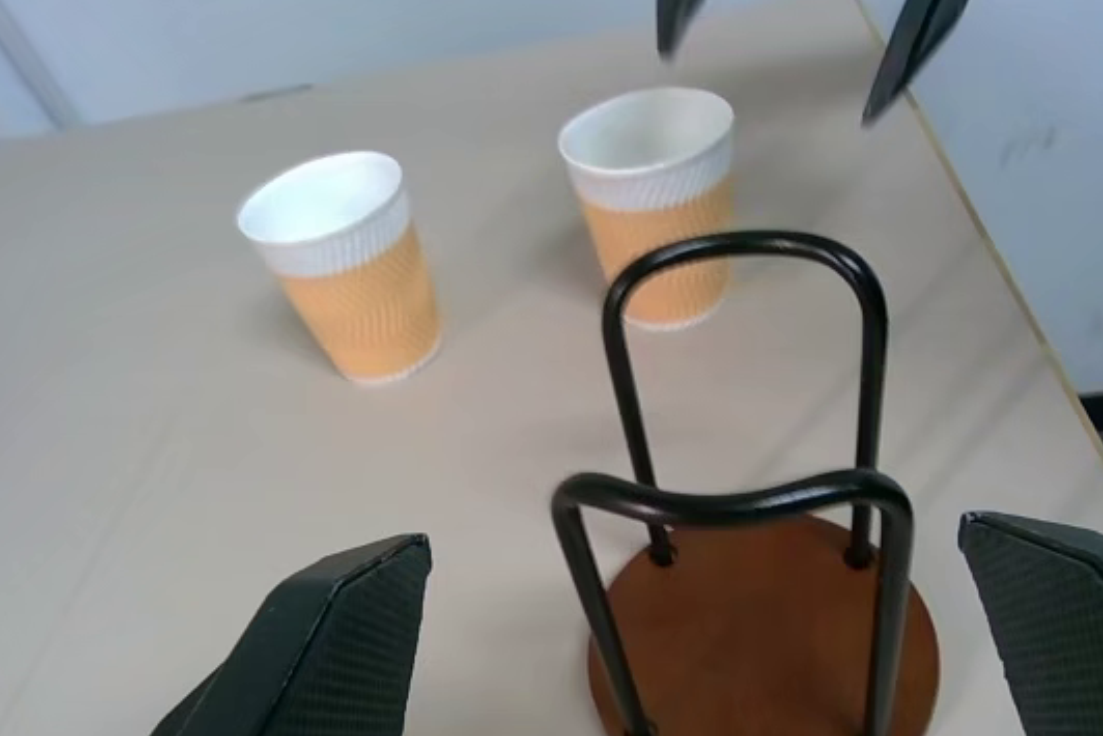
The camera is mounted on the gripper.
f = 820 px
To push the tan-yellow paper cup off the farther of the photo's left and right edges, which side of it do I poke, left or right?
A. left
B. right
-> A
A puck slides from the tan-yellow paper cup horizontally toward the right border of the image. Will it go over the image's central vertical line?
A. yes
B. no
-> A
